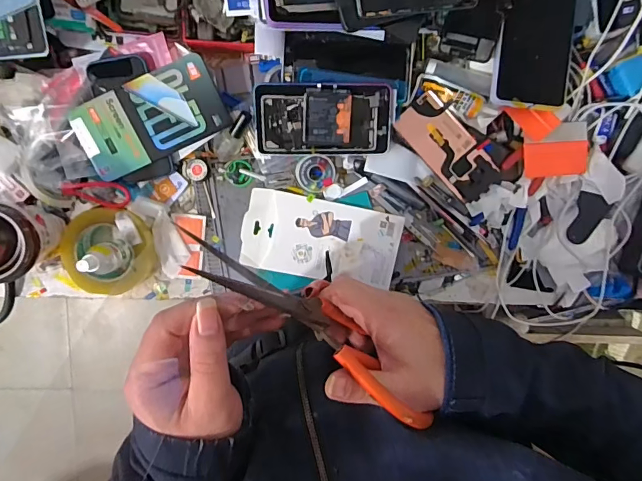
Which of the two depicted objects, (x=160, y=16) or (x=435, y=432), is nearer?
(x=435, y=432)

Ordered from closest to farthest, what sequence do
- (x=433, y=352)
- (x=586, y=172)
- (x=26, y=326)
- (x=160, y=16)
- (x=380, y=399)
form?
(x=380, y=399), (x=433, y=352), (x=160, y=16), (x=586, y=172), (x=26, y=326)

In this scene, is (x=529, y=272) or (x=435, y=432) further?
(x=529, y=272)

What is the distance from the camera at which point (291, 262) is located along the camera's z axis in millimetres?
644

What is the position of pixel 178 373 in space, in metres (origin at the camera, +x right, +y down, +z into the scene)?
(-0.087, 0.081, 0.260)

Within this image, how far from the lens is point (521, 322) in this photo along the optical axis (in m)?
0.704

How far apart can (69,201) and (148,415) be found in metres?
0.471

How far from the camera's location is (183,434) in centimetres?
25.7

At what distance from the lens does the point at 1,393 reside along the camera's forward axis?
1.421 meters

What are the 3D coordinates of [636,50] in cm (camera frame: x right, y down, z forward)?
(46.8, -28.2, 63.4)

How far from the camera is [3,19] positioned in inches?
17.63

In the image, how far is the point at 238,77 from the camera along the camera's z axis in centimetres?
60.6

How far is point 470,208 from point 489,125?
125mm

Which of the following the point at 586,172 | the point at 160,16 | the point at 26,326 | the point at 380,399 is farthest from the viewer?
the point at 26,326

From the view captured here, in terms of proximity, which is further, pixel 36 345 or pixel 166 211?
pixel 36 345

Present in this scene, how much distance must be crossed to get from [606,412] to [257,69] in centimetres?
56.0

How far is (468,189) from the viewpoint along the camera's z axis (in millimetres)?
614

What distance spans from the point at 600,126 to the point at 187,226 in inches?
24.77

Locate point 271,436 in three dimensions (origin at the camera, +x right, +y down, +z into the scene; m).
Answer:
(-0.036, 0.142, 0.311)

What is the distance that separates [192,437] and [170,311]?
3.01 inches

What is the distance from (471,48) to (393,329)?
0.448m

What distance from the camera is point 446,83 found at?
60.3cm

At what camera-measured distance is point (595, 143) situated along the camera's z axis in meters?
0.641
